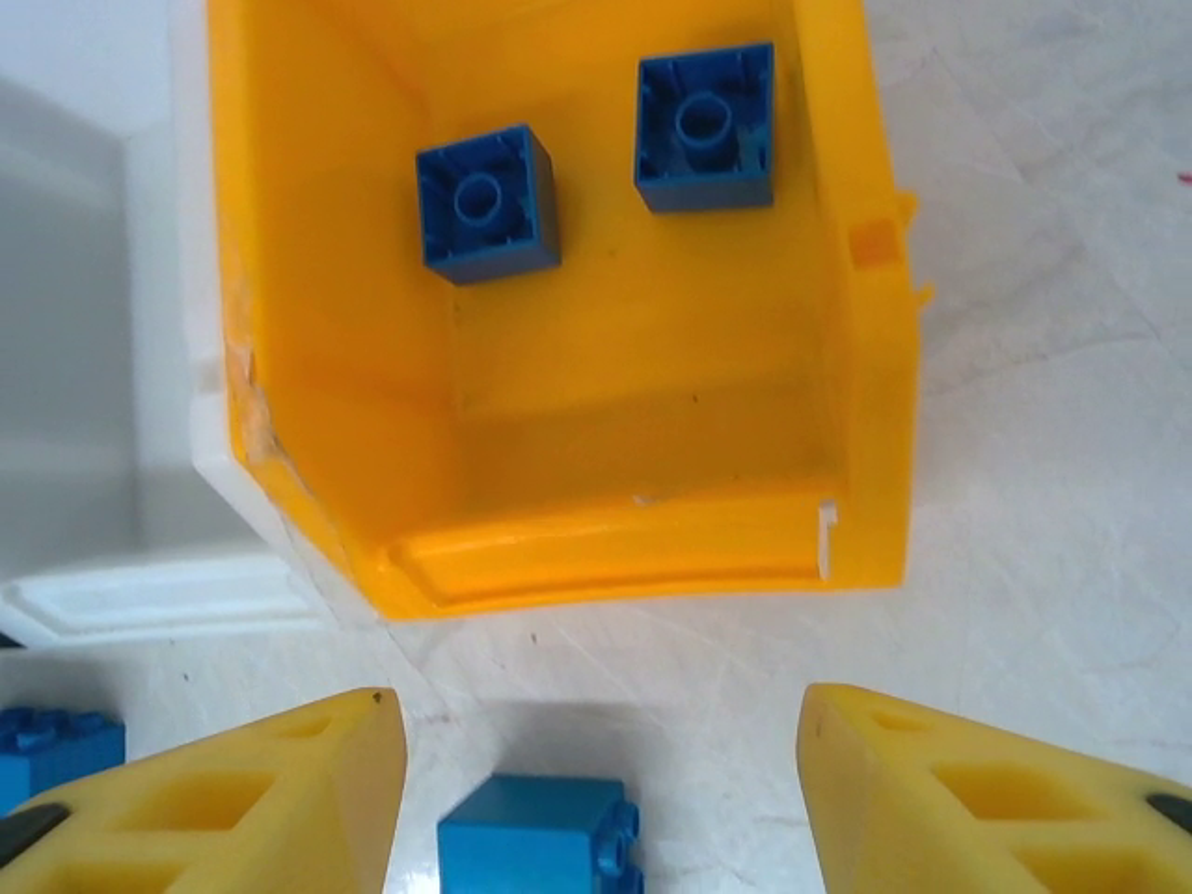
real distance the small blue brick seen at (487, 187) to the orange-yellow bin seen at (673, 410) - 0.075 meters
